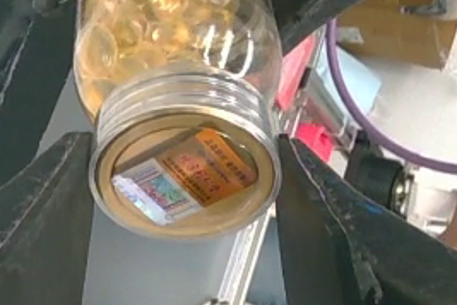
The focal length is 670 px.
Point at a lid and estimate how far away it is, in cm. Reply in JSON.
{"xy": [187, 160], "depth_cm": 13.3}
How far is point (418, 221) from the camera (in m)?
1.073
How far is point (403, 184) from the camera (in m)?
1.063
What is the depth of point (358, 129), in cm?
108.9
